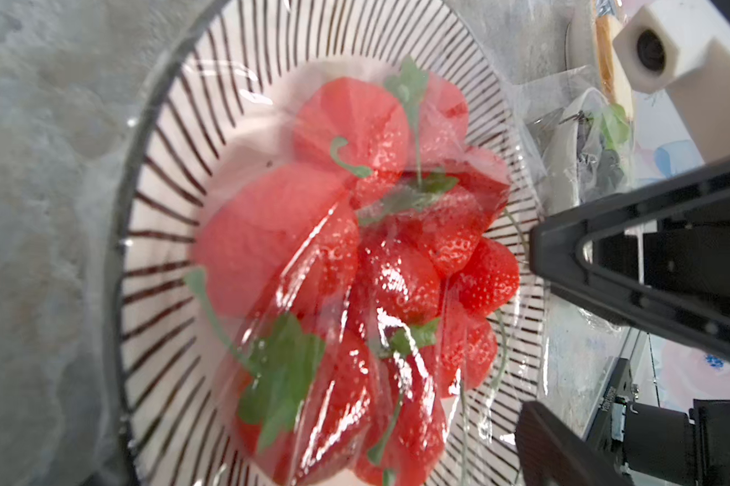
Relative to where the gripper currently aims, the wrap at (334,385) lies 1 centimeter to the left and 1 centimeter up.
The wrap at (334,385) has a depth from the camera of 9 centimeters.
